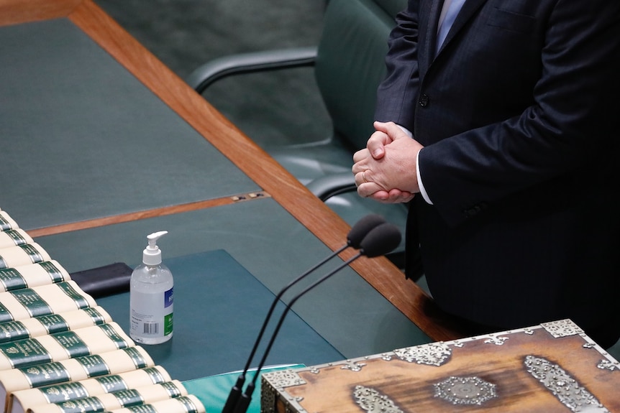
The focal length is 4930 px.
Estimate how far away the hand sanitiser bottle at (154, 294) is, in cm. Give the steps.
Opposite edges: (152, 233), (150, 344)
Real span ≈ 20.2 cm
Span in the image = √((152 − 150)² + (344 − 233)²) = 111 px
Distance = focal length × real span / span in the image = 4930 × 20.2 / 111 = 897.2 cm
